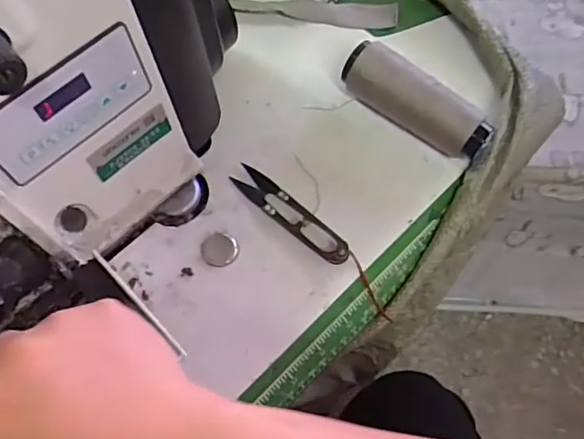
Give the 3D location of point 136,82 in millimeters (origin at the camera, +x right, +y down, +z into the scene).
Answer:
(-86, -76, 310)

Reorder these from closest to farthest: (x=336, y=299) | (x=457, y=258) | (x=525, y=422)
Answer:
(x=336, y=299)
(x=457, y=258)
(x=525, y=422)

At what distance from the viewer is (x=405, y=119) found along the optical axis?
0.399m

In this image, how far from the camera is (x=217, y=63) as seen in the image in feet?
1.254

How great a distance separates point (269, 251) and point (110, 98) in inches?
5.54

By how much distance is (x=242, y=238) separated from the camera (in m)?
0.386

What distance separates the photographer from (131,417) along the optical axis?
0.735 ft

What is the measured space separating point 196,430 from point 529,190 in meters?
0.665

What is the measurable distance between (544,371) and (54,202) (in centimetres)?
105.6

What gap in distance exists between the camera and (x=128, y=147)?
0.347 m

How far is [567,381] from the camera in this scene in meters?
1.113

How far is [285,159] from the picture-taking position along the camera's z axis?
0.409 m

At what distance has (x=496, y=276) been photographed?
104.4cm

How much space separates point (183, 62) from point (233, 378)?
0.199 m

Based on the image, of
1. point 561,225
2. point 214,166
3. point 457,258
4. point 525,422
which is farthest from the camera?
point 525,422

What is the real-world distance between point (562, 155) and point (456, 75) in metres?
0.385

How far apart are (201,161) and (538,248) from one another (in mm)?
706

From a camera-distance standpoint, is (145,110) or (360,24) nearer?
(145,110)

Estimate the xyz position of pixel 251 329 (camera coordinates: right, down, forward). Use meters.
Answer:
(-0.026, 0.070, 0.356)

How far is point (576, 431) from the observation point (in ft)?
3.551

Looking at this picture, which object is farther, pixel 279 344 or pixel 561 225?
pixel 561 225

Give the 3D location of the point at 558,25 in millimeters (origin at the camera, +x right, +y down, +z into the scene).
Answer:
(397, -289, 837)
